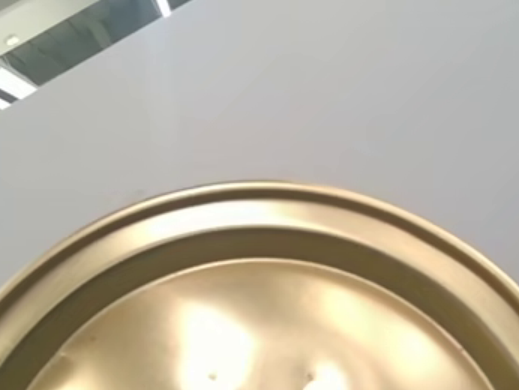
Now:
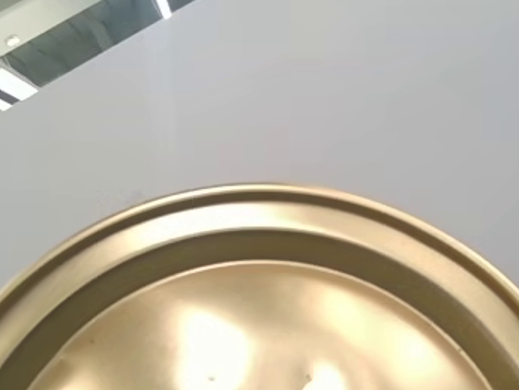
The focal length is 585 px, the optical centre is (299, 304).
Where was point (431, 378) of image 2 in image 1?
[433, 377]
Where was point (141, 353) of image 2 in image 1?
[142, 351]
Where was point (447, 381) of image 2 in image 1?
[449, 381]
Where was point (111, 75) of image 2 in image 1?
[111, 73]
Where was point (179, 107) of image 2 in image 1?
[179, 105]
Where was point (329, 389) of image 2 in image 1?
[330, 388]
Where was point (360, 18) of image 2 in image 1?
[361, 15]
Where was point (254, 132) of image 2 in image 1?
[254, 130]
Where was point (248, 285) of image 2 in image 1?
[249, 283]
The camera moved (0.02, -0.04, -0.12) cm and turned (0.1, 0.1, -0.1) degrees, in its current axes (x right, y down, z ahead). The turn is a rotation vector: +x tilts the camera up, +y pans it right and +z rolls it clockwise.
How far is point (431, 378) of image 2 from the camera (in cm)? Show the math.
Same point in image 1: (433, 377)
Lens distortion: small
Corrected for the turn = (433, 377) rotated by (-0.1, -0.1, 0.1) degrees = (432, 378)
Shift in x = 432 − 431 = 1 px, too small to triangulate
Estimated depth ≈ 14.7 cm
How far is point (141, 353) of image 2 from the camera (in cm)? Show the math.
Same point in image 1: (142, 351)
Lens distortion: small
Corrected for the turn = (142, 351) rotated by (-0.1, -0.1, 0.1) degrees = (141, 352)
Shift in y = 352 − 353 = -1 px, too small to triangulate
Estimated depth ≈ 15.2 cm
